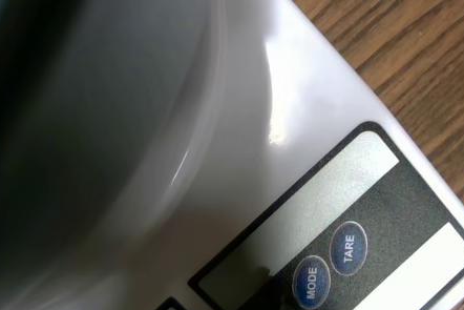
> Hey, how wide's the TARE button near 346,246?
0.4 inches
> Compute the real length of the TARE button near 346,246.
0.6 inches
> Give the depth of the white scale relative to the camera.
3.8 inches
